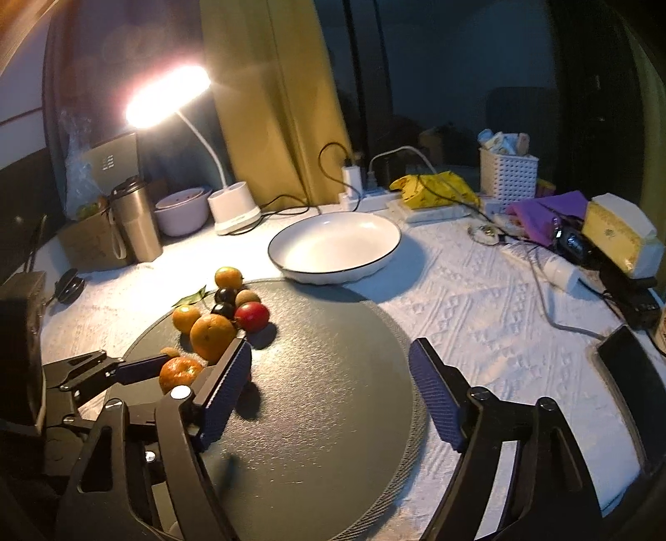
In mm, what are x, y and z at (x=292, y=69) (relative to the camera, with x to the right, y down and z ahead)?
(-68, -377, 363)

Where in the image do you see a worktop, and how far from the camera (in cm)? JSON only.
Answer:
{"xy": [478, 316], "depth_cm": 22.0}

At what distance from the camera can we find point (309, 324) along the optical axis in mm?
246

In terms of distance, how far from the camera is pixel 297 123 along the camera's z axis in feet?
1.44

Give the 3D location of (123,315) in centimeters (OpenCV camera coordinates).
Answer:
(-30.8, 6.5, 28.9)

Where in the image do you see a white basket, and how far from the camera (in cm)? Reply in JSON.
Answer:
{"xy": [509, 169], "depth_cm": 34.4}

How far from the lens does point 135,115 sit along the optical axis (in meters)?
0.27

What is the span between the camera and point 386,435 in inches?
5.70

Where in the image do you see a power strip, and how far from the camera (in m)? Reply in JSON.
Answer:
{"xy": [366, 199], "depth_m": 0.470}

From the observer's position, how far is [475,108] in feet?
1.54

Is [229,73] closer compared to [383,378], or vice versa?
[383,378]

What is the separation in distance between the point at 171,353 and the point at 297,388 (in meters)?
0.13

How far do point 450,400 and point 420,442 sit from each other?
0.324ft

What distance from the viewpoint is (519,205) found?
33.3cm

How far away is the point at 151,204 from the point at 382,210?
0.46 meters

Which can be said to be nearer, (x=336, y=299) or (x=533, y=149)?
(x=336, y=299)

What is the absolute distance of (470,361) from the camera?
0.594 ft

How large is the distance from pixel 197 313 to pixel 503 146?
540 millimetres

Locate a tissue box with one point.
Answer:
(620,237)

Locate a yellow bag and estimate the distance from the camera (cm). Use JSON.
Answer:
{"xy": [434, 188], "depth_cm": 38.5}

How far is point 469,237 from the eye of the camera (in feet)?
1.13

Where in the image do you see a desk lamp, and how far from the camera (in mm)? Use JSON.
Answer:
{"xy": [167, 100], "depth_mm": 288}

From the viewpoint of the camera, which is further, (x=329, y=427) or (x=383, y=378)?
(x=383, y=378)
